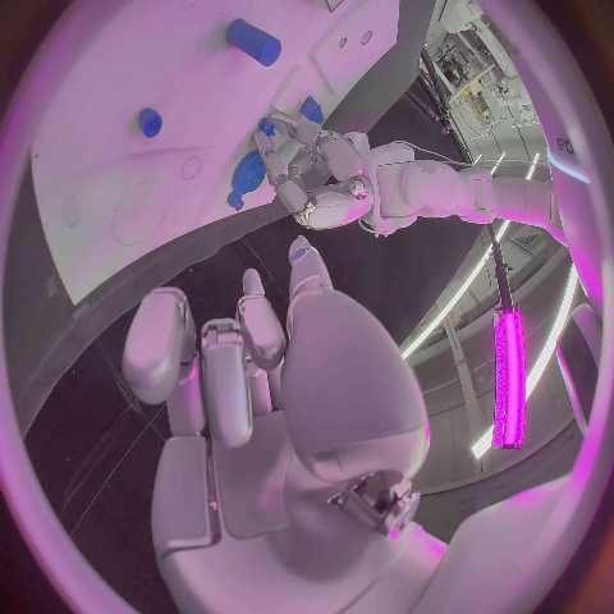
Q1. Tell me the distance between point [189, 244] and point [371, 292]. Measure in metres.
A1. 1.094 m

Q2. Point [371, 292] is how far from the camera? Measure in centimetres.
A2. 111.2 cm

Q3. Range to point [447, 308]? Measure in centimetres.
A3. 180.5 cm

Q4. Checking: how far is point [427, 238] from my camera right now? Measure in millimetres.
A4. 979 mm

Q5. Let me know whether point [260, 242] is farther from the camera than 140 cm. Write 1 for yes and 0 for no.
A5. 0

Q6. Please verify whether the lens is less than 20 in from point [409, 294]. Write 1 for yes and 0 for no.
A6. 0

